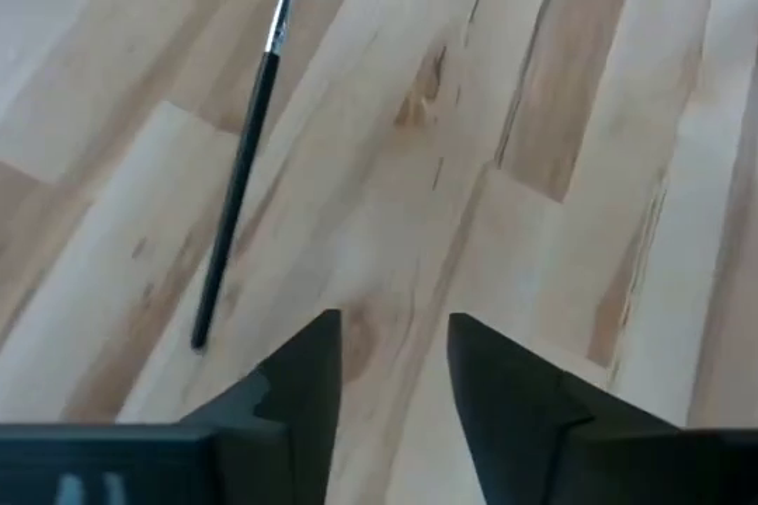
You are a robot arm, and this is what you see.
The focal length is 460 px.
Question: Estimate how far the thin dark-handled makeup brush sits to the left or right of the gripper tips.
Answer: For the thin dark-handled makeup brush: 0.056 meters to the left.

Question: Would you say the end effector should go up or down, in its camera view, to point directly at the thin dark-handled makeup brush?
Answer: It has to go up to point at the thin dark-handled makeup brush.

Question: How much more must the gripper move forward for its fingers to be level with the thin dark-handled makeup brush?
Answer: About 0.094 meters, forward only.

